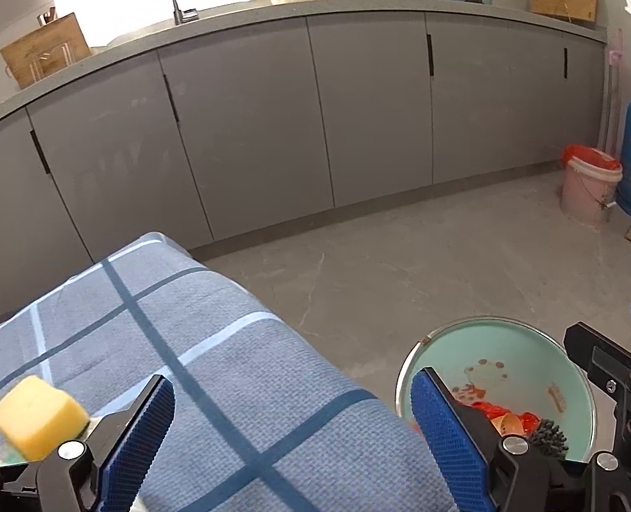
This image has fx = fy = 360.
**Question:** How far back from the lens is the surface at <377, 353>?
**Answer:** 843 millimetres.

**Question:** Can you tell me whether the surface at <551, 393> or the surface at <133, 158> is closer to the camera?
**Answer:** The surface at <551, 393>.

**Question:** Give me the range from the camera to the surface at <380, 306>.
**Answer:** 968 millimetres.

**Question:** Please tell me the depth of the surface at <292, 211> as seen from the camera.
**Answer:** 1207 millimetres.

